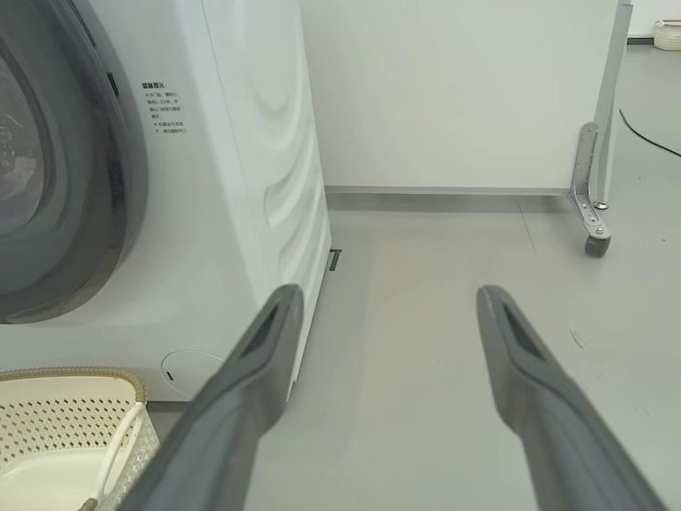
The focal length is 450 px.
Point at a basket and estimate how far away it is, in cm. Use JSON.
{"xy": [680, 34], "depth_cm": 244.6}
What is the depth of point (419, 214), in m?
1.11
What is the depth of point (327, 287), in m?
0.88
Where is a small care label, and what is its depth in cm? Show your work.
Location: (165, 107)
Edge pixels: (158, 82), (171, 133)
Size in pixels = sqrt((171 - 158)^2 + (133 - 82)^2) = 53 px
Physical size: about 4.4 cm
Depth = focal length * physical size / size in pixels = 450 * 4.4 / 53 = 37.4 cm
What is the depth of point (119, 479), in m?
0.44
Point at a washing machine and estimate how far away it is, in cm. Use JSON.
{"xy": [60, 211], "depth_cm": 42.0}
